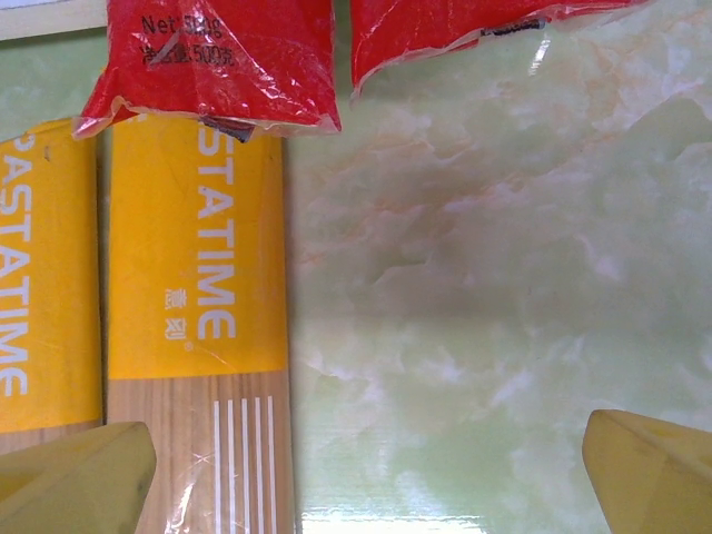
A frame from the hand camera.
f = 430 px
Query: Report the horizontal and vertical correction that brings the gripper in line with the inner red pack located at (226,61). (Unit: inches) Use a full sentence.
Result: The planar move that aligns the end effector with the inner red pack located at (226,61) is 1.7 inches to the left and 2.9 inches up.
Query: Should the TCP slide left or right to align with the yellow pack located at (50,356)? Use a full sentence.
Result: To grasp the yellow pack located at (50,356), the jaws have to slide left.
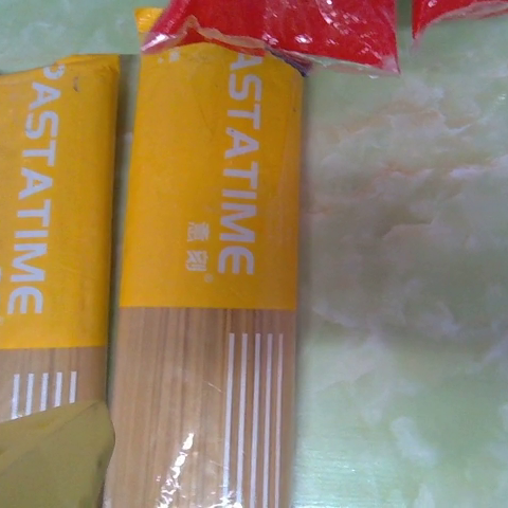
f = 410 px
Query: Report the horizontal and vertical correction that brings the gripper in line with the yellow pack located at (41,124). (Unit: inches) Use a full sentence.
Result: The planar move that aligns the end effector with the yellow pack located at (41,124) is 5.2 inches to the left and 1.8 inches up.
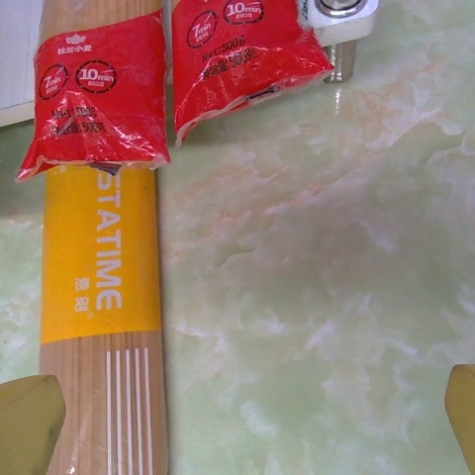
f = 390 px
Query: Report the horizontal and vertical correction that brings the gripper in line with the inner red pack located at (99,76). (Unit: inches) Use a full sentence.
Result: The planar move that aligns the end effector with the inner red pack located at (99,76) is 3.1 inches to the left and 2.6 inches up.
